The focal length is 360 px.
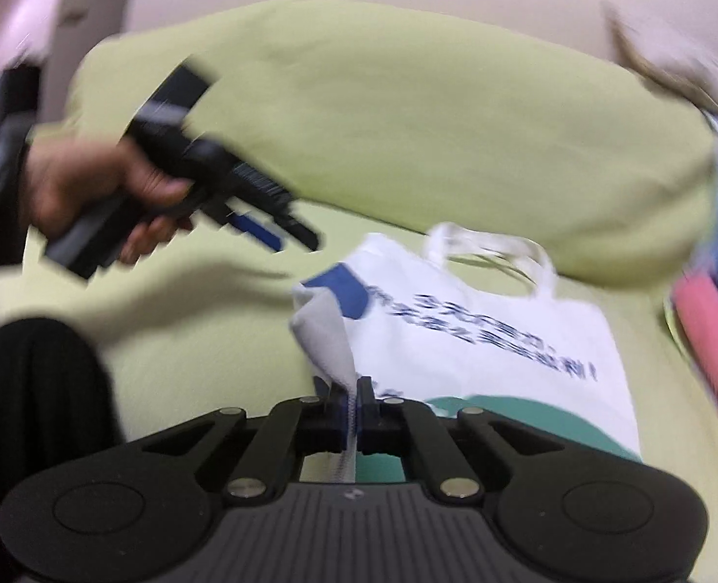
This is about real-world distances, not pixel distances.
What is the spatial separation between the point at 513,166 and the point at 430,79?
0.194 metres

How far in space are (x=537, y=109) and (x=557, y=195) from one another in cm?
14.5

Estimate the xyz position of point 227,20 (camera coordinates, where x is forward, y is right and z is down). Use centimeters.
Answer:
(57.8, -28.2, -58.2)

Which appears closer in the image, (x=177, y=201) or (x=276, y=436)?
(x=276, y=436)

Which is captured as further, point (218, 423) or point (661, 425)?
point (661, 425)

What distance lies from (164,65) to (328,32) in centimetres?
42.6

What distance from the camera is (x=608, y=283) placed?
55.2 centimetres

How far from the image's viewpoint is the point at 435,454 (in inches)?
2.78

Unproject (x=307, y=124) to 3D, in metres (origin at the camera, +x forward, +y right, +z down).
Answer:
(0.601, -0.093, -0.302)

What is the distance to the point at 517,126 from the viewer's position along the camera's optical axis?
499 mm

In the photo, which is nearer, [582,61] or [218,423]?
[218,423]

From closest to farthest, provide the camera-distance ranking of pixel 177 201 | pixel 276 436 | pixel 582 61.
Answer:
1. pixel 276 436
2. pixel 177 201
3. pixel 582 61

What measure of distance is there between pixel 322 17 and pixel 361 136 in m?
0.251

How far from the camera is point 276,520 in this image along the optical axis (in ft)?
0.162

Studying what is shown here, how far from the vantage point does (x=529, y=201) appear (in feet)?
1.746

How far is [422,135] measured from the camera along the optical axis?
555 millimetres

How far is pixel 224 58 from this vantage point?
1.971 feet

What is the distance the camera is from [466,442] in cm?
8.2

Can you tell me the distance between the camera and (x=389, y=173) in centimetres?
59.8

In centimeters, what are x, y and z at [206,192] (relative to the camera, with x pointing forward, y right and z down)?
(25.3, -11.6, -7.7)

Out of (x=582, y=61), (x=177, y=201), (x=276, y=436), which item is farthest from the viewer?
(x=582, y=61)

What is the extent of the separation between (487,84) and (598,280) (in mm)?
392

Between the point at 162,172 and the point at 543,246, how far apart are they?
1.829 ft
